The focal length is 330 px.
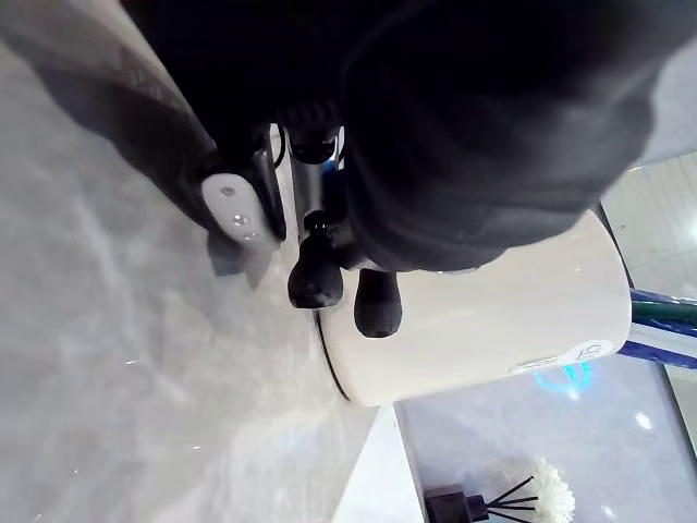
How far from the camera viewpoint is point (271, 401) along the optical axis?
0.291ft

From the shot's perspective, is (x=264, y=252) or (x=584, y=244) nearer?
(x=264, y=252)

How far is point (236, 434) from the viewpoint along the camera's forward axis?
0.069m

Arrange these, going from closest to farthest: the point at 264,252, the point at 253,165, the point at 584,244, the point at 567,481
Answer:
the point at 253,165 → the point at 264,252 → the point at 584,244 → the point at 567,481

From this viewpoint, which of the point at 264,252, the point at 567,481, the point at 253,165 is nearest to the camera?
the point at 253,165

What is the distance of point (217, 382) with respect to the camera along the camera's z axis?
66 millimetres

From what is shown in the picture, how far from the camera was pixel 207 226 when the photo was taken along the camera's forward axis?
8.3 centimetres

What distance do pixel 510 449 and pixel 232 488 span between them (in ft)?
1.333

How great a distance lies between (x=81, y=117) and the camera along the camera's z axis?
48 millimetres

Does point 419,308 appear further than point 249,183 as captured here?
Yes

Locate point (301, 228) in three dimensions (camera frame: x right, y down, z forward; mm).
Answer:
(-21, -17, 126)

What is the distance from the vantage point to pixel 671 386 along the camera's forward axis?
366mm

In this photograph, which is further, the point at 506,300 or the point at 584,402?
the point at 584,402

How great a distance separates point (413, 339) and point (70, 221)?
12.1 cm

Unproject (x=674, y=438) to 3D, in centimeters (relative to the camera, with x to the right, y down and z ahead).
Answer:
(34.8, 17.8, 35.8)

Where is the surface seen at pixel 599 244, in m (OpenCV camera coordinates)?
(0.097, -0.012, 0.132)

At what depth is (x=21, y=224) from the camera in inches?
1.48

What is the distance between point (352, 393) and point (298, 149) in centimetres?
10.9

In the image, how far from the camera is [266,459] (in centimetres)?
8.0

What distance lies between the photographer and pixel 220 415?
0.213ft

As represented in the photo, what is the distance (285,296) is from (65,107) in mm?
80

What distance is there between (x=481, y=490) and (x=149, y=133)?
0.454 meters

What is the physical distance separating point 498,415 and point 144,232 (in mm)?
424
